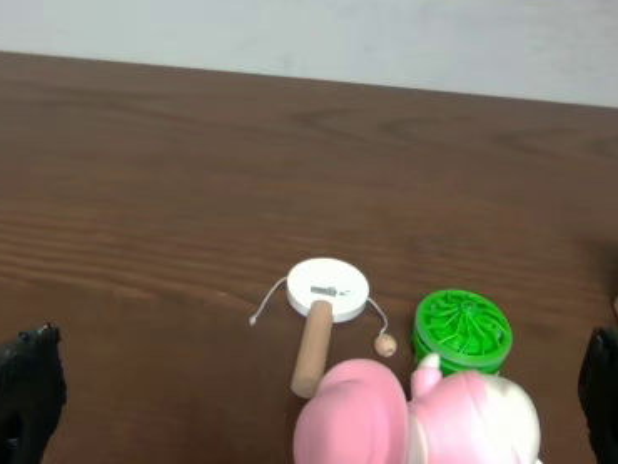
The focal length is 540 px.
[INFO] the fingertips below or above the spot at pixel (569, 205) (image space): below
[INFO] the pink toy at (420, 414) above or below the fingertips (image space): below
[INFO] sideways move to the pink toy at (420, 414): 4.6 cm to the right
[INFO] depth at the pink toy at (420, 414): 23.2 cm
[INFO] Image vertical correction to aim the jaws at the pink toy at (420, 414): down
